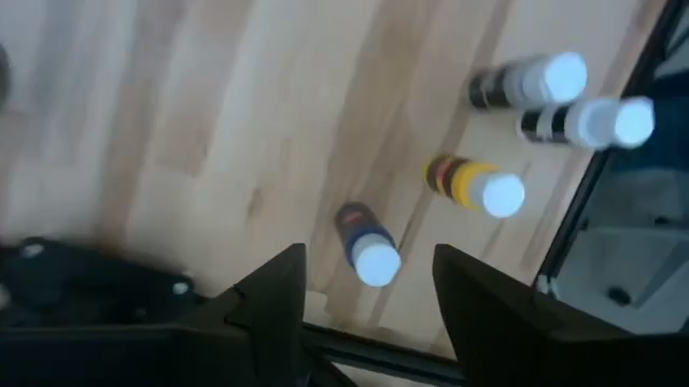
Query: Using only one horizontal arrow key, which one, right or left, walks a crosshair from the white cap at (377, 259) onto the tiny white-capped bottle at (536, 81)?
Result: right
Query: A person stands in front of the camera, facing it. Which of their hands, left or right, is nearer to the tiny white-capped bottle at (536, 81)?
Result: left
Query: With y measured upward from the image's bottom edge, is the y of the tiny white-capped bottle at (536, 81) greater than the y of the white cap at (377, 259)?
Result: yes
